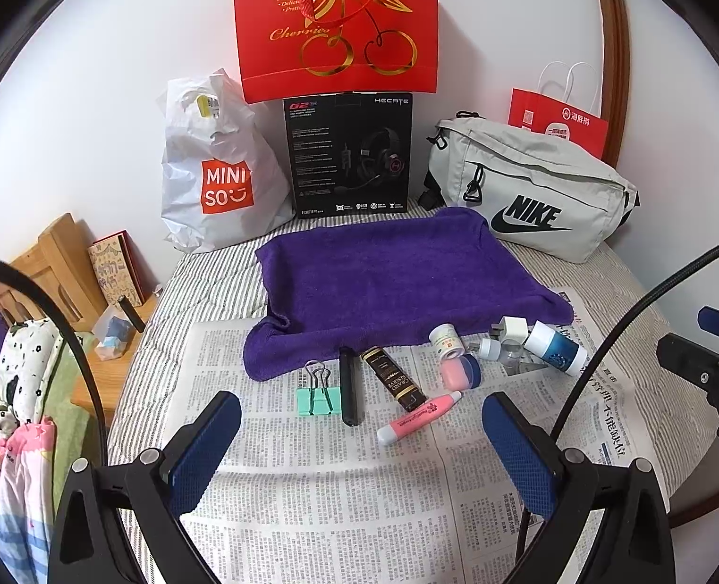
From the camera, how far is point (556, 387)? 25.2 centimetres
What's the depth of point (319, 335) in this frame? 27.8 centimetres
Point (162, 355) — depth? 30.5 centimetres
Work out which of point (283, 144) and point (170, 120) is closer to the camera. point (170, 120)
